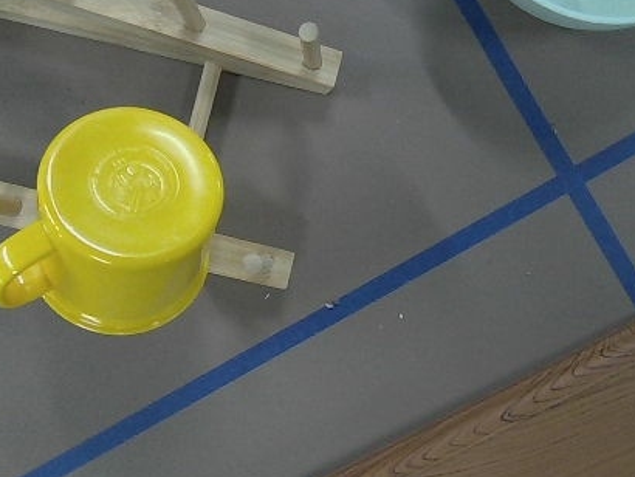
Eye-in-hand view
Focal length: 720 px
Question: Estimate depth: the spot at 513,247.
Answer: Approx. 0.358 metres.

Question: Estimate depth: the spot at 236,102.
Answer: Approx. 0.364 metres.

Question: Estimate depth: the spot at 160,409.
Answer: Approx. 0.360 metres.

